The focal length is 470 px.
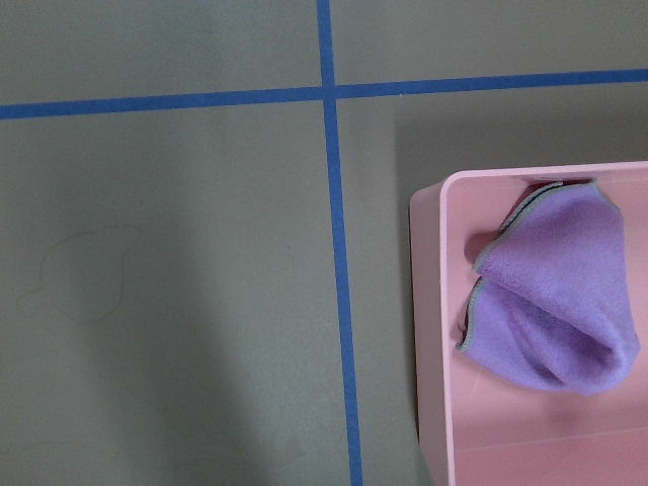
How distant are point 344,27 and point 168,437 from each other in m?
0.351

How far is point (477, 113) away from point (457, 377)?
0.216 metres

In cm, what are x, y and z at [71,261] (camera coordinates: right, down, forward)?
(-19.3, 1.5, 35.7)

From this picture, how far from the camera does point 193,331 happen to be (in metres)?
0.370

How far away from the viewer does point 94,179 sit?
0.352 m

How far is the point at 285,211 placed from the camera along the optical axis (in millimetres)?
368

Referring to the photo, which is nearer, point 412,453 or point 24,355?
point 24,355

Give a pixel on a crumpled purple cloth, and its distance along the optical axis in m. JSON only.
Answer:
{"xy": [551, 304], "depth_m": 0.332}

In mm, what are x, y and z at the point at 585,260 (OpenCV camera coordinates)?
(191, 14, 343)

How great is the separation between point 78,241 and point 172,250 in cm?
7.0

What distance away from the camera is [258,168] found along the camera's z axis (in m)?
0.363

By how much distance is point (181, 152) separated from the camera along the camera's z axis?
0.356m

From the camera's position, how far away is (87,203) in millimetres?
354

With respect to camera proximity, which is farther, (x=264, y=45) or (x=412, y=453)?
(x=412, y=453)

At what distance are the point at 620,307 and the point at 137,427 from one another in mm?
375

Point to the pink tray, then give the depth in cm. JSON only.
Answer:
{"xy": [430, 335], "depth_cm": 32.5}

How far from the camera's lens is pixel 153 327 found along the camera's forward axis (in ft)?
1.204

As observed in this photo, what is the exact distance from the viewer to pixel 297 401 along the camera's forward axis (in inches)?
15.05
